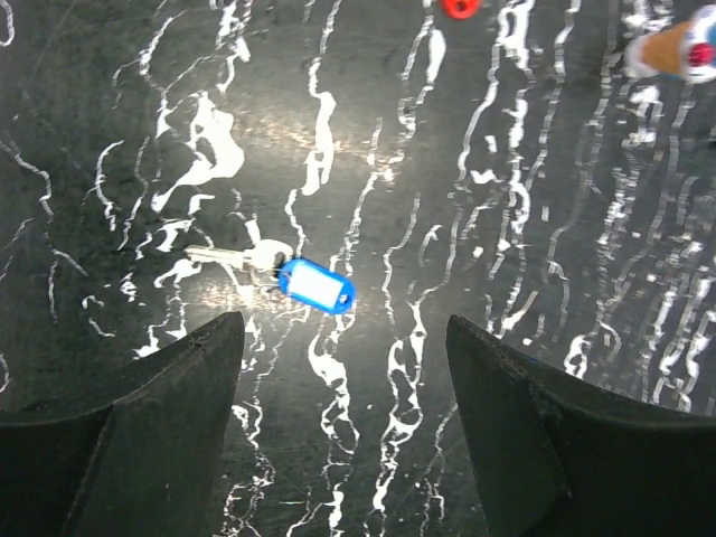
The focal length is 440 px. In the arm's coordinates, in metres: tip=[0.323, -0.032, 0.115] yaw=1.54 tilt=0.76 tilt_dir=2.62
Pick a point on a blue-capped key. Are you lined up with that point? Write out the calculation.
Blue-capped key: pixel (307, 282)
Where the gripper would land, going straight down: (273, 269)
Error right in the picture ≈ 0.017 m
Error up in the picture ≈ -0.008 m
Picture right, in the arm's axes = (cos(yaw), sin(yaw)) = (cos(1.54), sin(1.54)) = (0.031, 1.000)
Picture up, in the arm's axes = (-sin(yaw), cos(yaw)) = (-1.000, 0.031)
Move = error right * picture right + error up * picture up = 0.017 * (0.031, 1.000) + (-0.008) * (-1.000, 0.031) = (0.009, 0.017) m
Target = tip + move = (0.323, -0.032) + (0.009, 0.017) = (0.332, -0.015) m
Distance to move = sqrt(0.009^2 + 0.017^2) = 0.019 m
Lined up (within 0.02 m)? 0.019 < 0.02, so yes
